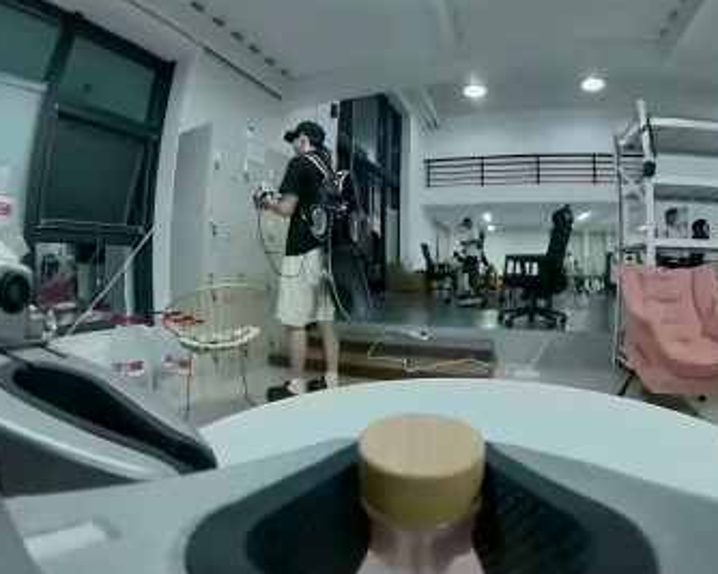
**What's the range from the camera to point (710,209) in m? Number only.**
2.93

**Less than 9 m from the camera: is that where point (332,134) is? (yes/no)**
yes

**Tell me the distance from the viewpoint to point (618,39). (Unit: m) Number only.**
1.78

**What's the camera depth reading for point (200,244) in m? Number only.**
2.18

